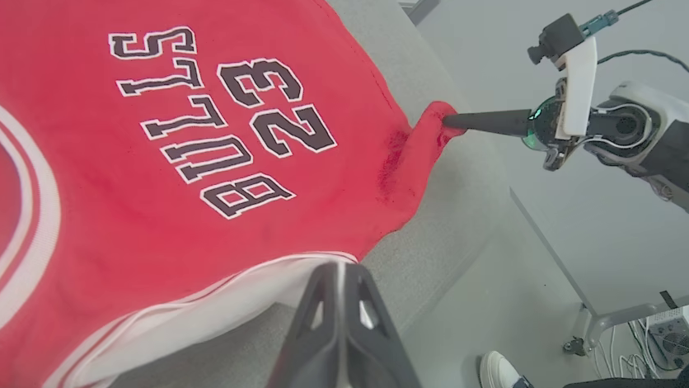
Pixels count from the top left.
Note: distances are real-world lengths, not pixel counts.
how far between the spot at <90, 67> and the spot at <188, 163> -> 68 millimetres
Please report the distance between the lens and the spot at <76, 0>. -> 235 millimetres
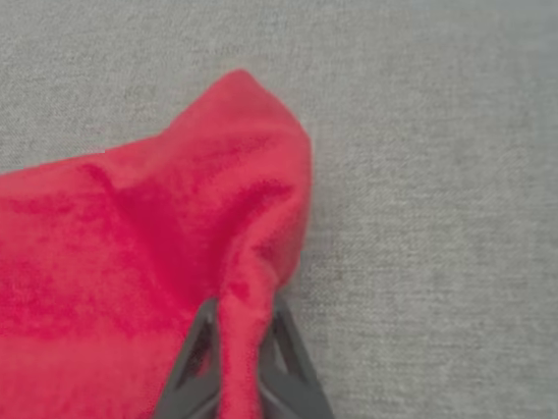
how far between the spot at <216, 403> and the spot at <208, 351> -> 12 millimetres
Please report the distance between the lens and the spot at <326, 265>. -> 115 millimetres
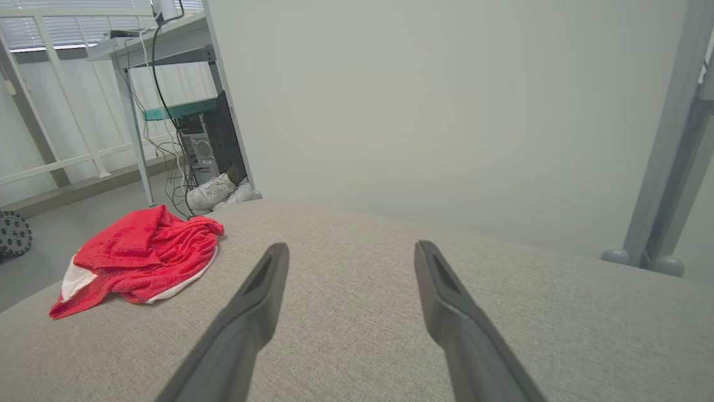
how far between the spot at <453, 106> and the spot at <143, 288> -> 570 millimetres
Please report the distance between the lens and the spot at <319, 164>. -> 849 millimetres
